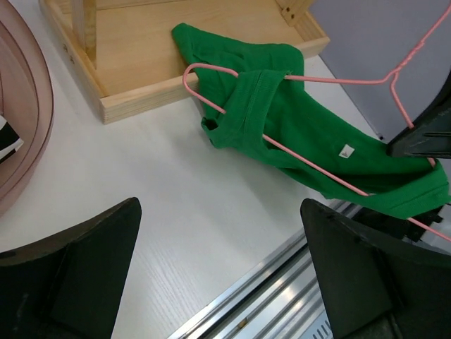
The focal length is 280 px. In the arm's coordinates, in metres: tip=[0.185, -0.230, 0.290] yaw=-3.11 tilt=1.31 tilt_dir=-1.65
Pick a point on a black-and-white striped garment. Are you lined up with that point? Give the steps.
Black-and-white striped garment: at (10, 140)
Going straight down, the gripper lands at: (151, 261)
Offset right in the image ≈ -0.187 m
Offset up in the image ≈ 0.122 m
Image right, in the arm's axes = (cos(yaw), sin(yaw)) = (cos(-3.11), sin(-3.11)) = (-1.000, -0.032)
Image up, in the arm's axes = (-sin(yaw), cos(yaw)) = (0.032, -1.000)
Move = offset right × image right + offset up × image up = -0.187 × (-1.000, -0.032) + 0.122 × (0.032, -1.000) = (0.191, -0.116) m
Goal = tip + move = (0.185, -0.230) + (0.191, -0.116) = (0.376, -0.346) m
Distance to move = √(0.191² + (-0.116)²) = 0.223 m
Lined up (within 0.02 m)? 0.223 ≥ 0.02, so no
